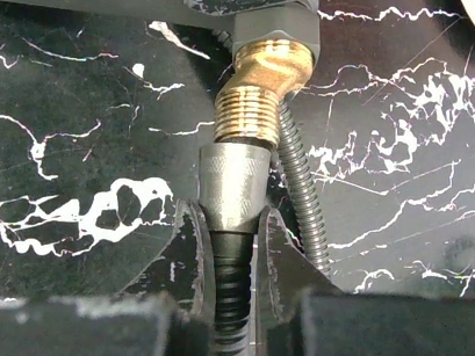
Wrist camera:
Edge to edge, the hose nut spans 0.020 m.
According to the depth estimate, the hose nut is 0.128 m from the camera.
